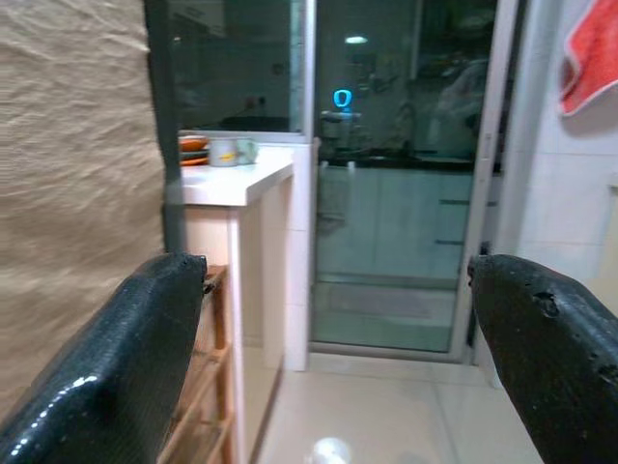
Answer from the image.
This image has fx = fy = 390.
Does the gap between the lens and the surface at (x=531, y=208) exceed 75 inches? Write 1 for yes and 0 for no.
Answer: 0
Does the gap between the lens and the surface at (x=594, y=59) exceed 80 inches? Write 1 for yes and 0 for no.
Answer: 0
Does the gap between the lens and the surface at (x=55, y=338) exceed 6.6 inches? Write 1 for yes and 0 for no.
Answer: 1
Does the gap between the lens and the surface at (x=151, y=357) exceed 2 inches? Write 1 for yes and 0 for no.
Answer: 1
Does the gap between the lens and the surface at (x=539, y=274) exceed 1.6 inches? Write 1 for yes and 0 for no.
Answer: 1
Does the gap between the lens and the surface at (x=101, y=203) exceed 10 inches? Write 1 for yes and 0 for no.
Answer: 1
